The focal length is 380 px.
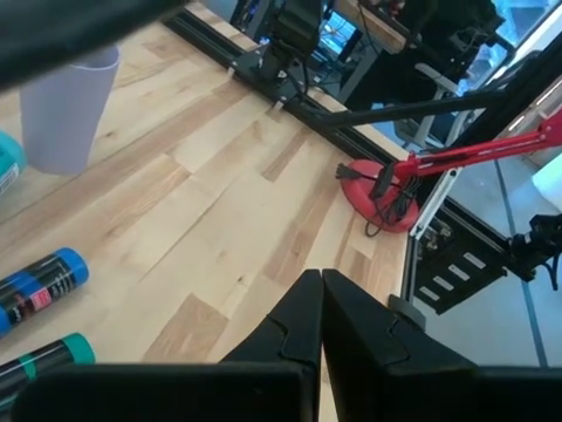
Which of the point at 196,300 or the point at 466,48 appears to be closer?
the point at 196,300

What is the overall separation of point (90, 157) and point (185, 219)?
12.3cm

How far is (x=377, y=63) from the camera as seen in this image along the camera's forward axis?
1.879 m

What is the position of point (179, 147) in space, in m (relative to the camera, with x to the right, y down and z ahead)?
(-0.132, -0.083, 0.501)

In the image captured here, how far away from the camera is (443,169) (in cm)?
59.7

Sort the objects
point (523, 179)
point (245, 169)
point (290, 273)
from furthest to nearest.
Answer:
point (523, 179) > point (245, 169) > point (290, 273)

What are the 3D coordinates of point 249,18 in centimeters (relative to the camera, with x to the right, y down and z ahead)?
(-19.1, -118.8, 234.9)

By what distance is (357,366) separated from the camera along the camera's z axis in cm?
7.1

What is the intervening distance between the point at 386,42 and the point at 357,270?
153.7 centimetres

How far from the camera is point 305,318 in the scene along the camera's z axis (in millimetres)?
74

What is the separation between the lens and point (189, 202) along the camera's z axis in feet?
1.461

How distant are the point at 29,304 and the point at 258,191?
11.80 inches

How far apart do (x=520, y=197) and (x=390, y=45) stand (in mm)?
2820

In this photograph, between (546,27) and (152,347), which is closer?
(152,347)

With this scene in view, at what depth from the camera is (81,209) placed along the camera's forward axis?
0.372 metres

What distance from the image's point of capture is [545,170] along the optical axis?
165.62 inches

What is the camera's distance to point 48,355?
251mm

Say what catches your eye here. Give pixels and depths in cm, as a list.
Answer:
- small teal bottle (12, 378): 23.4 cm
- small blue bottle (20, 298): 26.7 cm
- blue-purple cup (69, 100): 32.3 cm
